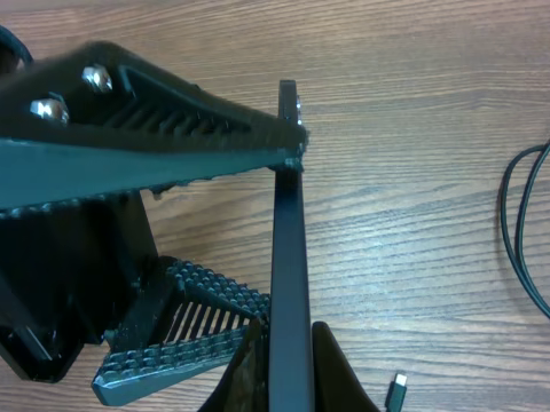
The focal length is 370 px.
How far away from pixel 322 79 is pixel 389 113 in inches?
3.16

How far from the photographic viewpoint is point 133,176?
88 millimetres

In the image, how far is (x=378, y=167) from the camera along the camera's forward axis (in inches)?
13.83

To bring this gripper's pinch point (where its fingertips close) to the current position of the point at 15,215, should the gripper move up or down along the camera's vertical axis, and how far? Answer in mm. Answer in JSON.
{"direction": "up", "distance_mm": 32}

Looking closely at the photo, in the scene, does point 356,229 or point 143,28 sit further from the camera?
point 143,28

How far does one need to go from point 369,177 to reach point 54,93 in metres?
0.30

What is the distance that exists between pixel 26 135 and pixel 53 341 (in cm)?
8.6

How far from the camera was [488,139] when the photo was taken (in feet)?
1.12

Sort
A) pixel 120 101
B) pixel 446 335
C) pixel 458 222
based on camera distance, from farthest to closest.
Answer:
pixel 458 222 > pixel 446 335 > pixel 120 101

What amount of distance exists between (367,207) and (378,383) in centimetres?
15.0

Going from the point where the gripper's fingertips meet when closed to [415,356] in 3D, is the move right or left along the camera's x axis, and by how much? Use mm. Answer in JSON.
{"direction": "right", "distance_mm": 109}

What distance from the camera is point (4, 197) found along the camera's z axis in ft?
0.29

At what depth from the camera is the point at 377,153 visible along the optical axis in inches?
14.01

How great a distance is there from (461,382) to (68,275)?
29.2 cm

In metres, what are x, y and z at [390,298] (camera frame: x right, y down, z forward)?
(0.099, 0.079, 0.313)

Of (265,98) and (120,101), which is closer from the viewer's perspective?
(120,101)

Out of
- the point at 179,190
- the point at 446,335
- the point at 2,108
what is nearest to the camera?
the point at 2,108

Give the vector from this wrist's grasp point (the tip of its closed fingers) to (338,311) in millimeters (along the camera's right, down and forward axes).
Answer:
(49, 56, 222)

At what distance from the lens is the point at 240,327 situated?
149 millimetres

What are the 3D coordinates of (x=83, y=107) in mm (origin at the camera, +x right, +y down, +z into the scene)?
(-45, -23, 90)

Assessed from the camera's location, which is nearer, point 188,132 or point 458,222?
point 188,132

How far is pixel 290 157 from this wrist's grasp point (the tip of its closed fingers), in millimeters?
47

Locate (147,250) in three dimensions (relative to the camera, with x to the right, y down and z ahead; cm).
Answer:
(-5.8, 2.0, 17.5)

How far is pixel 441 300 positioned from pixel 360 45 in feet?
0.91

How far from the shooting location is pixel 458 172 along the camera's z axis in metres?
0.34

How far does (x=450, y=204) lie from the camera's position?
1.081ft

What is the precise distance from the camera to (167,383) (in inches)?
5.52
